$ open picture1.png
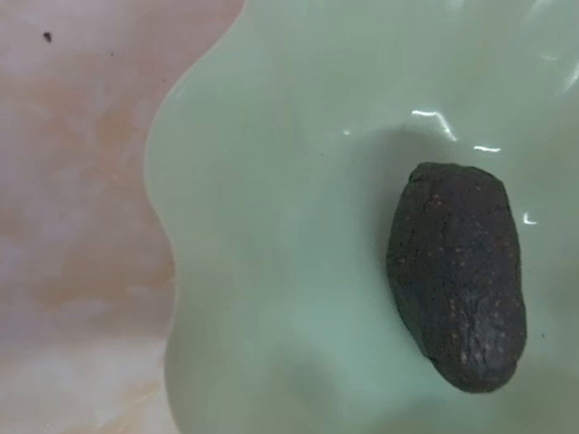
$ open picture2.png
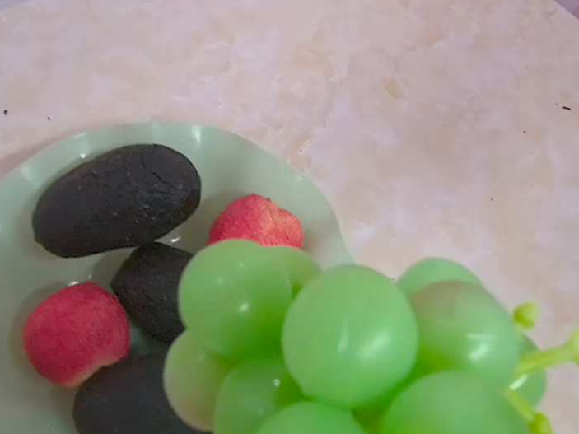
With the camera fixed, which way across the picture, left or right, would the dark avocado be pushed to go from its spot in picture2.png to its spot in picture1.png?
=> right
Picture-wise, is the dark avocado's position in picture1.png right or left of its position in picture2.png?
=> right
